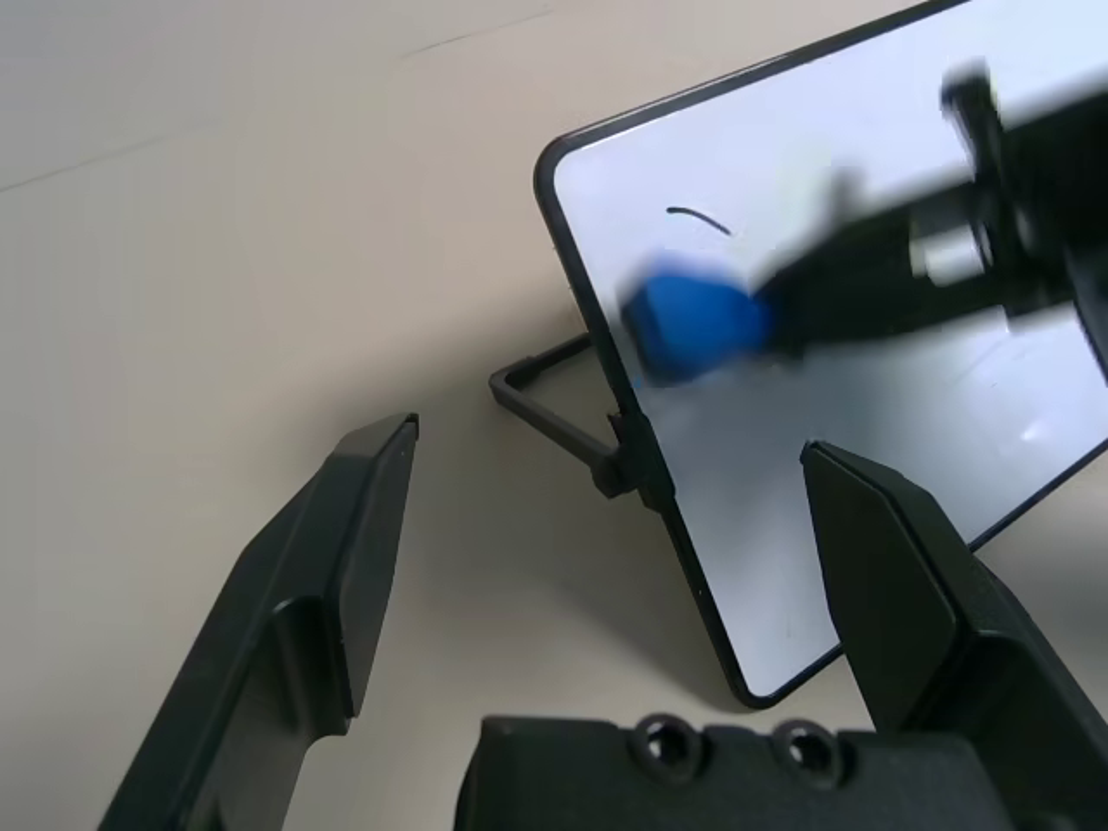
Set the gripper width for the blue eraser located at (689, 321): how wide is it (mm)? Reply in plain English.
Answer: Edge to edge, the blue eraser located at (689, 321) spans 38 millimetres.
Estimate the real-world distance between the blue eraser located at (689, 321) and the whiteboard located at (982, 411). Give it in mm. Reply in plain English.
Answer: The whiteboard located at (982, 411) lies at a distance from the blue eraser located at (689, 321) of about 160 millimetres.
